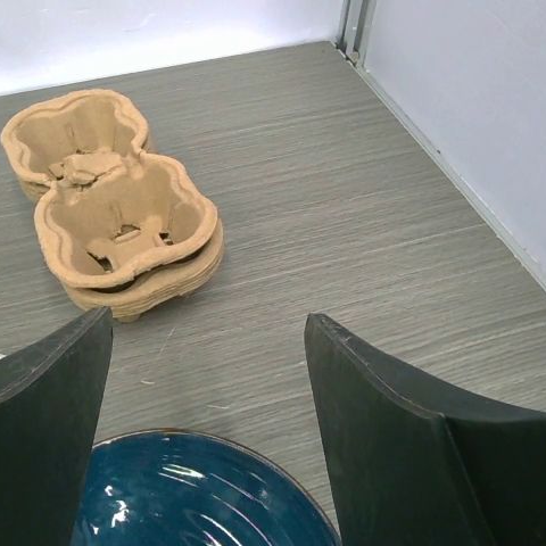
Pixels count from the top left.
1. What's the left-right separation from the fingertips to the blue dish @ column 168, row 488? (in centimeters) Answer in a sentence.
Measured sideways from the fingers, the position of the blue dish is 1.9 cm to the left.
2. Please report the distance between the lens and the blue dish. (in centimeters) Use a full sentence.
The camera's distance to the blue dish comes out to 21.1 cm.
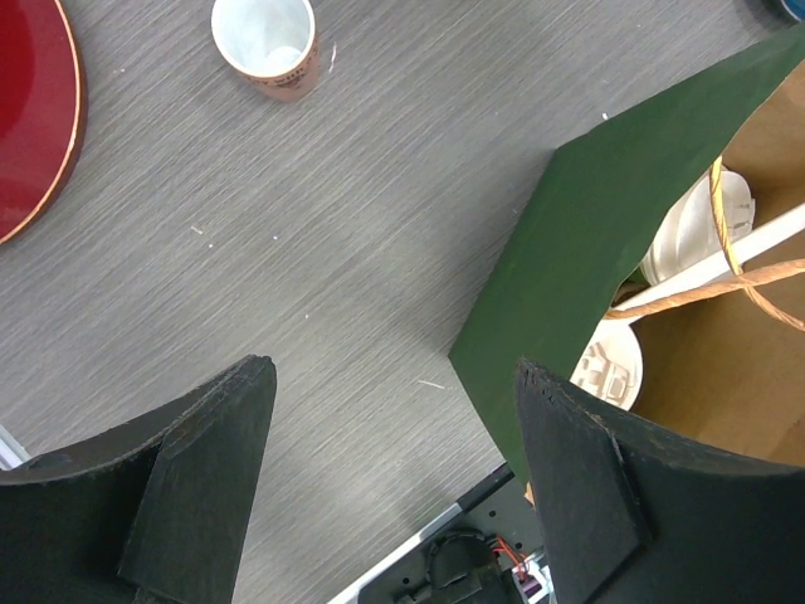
3. What's the left-right separation from the fingertips to the green paper bag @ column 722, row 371? (in centimeters) Answer in a sentence.
Measured sideways from the fingers, the position of the green paper bag is 19.1 cm to the right.
4. Please report the distance between the lens and the green paper bag. (in centimeters) Use a full sentence.
The camera's distance to the green paper bag comes out to 28.8 cm.
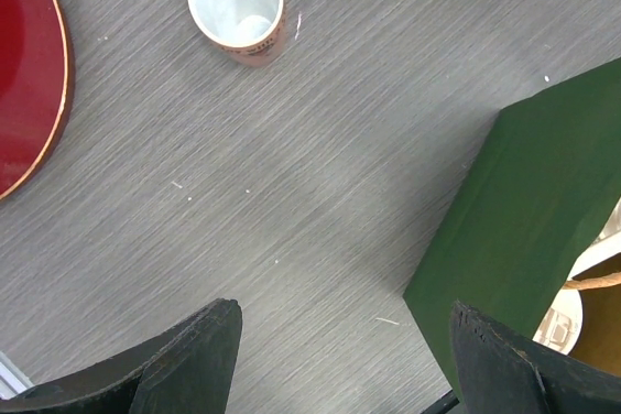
5. What's the left-right separation from the fingertips to the red-and-white cup? (in centimeters) Answer in a sentence.
Measured sideways from the fingers, the position of the red-and-white cup is 9.2 cm to the left.
6. Please report the distance between the lens and the red-and-white cup. (in centimeters) Use a full sentence.
The camera's distance to the red-and-white cup comes out to 38.6 cm.
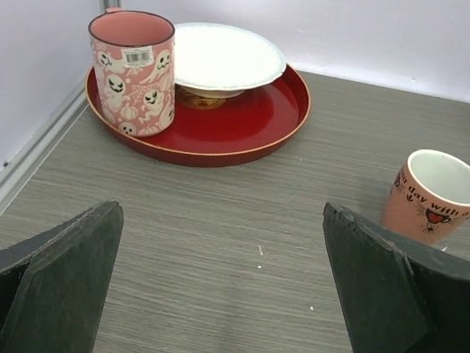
7. What's the left-right separation from the fingertips to the red plate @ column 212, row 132? (in centimeters) Answer in a sentence.
Measured sideways from the fingers, the position of the red plate is 1.6 cm to the left.
8. Please report the distance between the lens and the red plate. (in centimeters) Use a full sentence.
The camera's distance to the red plate comes out to 43.8 cm.
